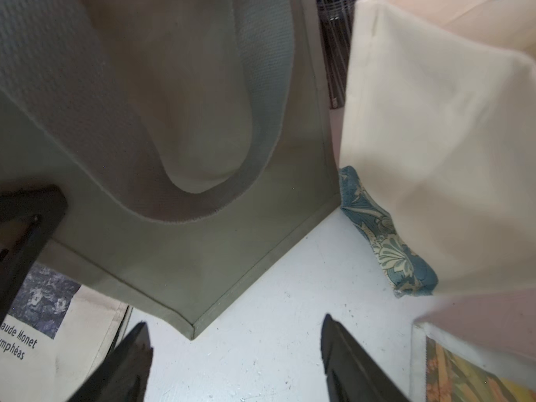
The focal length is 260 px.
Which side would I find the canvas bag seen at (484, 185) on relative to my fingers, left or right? Right
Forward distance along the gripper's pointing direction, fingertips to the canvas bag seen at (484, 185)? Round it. 5 centimetres
